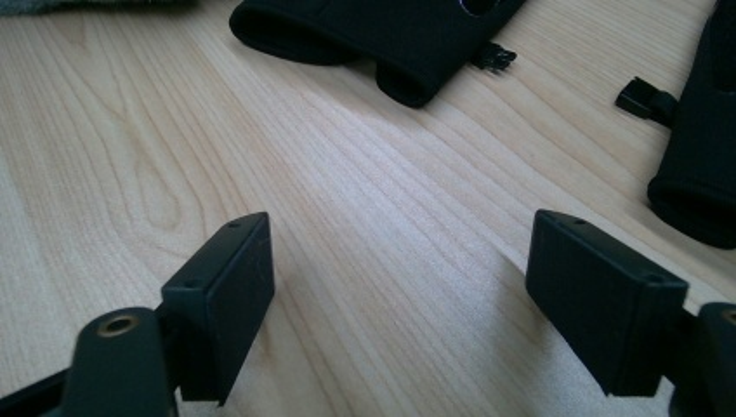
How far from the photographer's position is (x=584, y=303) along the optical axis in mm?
71

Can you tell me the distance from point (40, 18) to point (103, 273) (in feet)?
0.45

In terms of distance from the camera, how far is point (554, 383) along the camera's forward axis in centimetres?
9.3

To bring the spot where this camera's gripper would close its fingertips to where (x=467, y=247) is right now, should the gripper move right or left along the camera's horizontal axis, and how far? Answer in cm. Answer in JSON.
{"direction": "right", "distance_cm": 2.1}

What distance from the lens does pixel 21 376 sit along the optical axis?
94mm

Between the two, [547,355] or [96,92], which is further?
[96,92]

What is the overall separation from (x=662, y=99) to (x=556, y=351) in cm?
10.1

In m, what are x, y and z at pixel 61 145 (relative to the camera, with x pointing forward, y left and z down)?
(0.131, 0.107, -0.022)

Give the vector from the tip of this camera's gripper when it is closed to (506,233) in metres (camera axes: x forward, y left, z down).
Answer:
(0.001, -0.033, 0.001)

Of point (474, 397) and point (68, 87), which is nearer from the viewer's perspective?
point (474, 397)

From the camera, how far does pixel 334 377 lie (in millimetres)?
93

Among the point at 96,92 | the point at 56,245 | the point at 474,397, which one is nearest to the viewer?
the point at 474,397

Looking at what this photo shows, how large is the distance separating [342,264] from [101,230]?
2.94 inches

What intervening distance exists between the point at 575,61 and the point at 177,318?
0.542ft

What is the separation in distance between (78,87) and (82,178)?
1.81 inches

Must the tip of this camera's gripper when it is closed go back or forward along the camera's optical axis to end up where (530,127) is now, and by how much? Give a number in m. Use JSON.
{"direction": "forward", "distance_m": 0.022}

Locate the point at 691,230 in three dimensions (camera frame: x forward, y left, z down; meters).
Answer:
(0.111, -0.096, 0.007)

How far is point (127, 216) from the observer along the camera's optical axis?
0.12 meters

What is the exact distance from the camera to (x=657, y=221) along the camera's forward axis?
0.12m

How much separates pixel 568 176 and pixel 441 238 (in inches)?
1.95

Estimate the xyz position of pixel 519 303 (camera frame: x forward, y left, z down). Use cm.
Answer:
(10.3, -4.2, 2.6)

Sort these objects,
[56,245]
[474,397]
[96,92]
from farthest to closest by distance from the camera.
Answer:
1. [96,92]
2. [56,245]
3. [474,397]

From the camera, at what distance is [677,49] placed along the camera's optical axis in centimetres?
15.4

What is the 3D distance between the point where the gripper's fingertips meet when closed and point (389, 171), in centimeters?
2.2

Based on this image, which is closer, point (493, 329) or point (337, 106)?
point (493, 329)

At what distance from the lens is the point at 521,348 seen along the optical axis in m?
0.10

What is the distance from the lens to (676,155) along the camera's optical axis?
0.12 m
